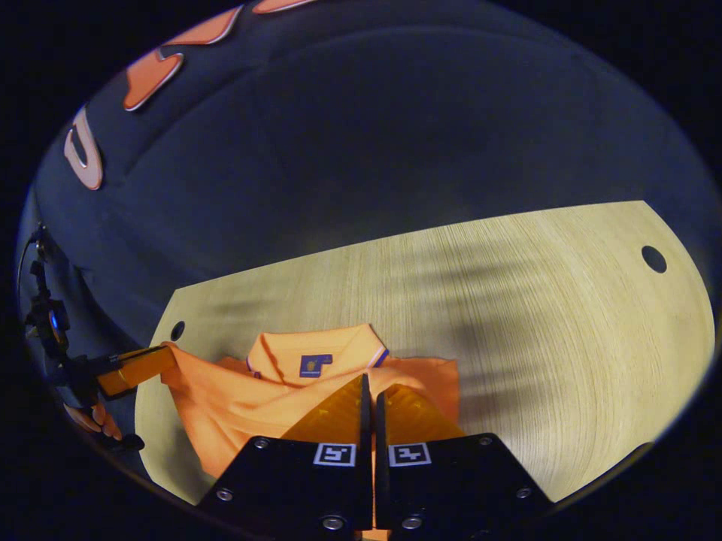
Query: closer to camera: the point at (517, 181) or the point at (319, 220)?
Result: point at (517, 181)
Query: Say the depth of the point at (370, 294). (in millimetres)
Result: 282
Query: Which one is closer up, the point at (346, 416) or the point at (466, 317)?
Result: point at (346, 416)
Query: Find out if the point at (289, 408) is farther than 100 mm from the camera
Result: yes
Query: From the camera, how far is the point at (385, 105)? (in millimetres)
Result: 171
